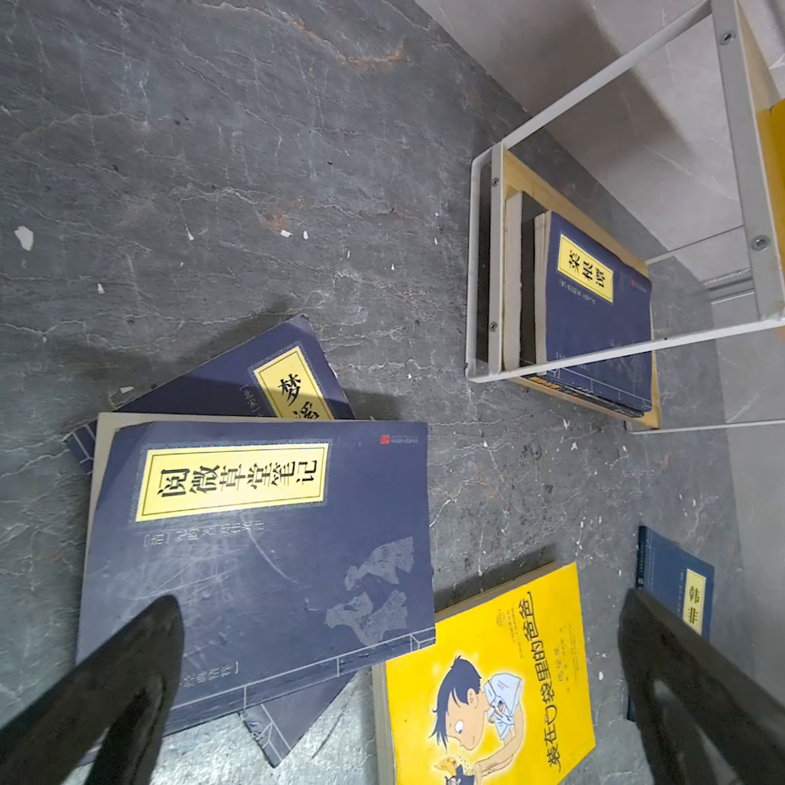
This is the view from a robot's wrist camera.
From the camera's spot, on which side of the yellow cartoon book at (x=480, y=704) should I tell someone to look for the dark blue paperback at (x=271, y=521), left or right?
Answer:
left
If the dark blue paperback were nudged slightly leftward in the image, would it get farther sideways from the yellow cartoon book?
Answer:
yes
